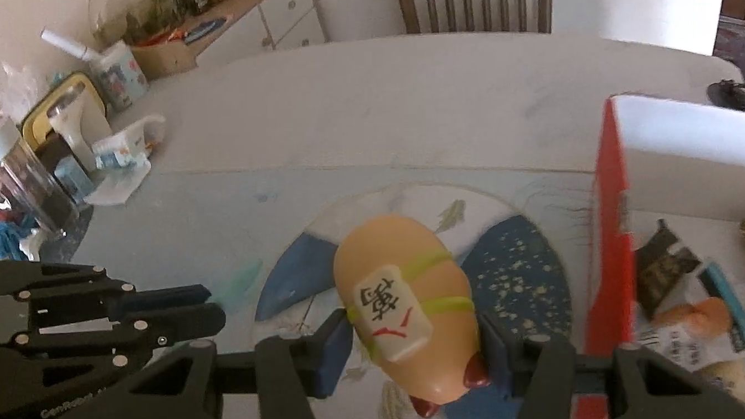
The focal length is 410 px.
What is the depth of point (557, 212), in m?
0.335
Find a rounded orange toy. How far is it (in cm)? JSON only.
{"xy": [403, 288], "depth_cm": 12.5}
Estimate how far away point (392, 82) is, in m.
0.511
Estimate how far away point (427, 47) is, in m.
0.564
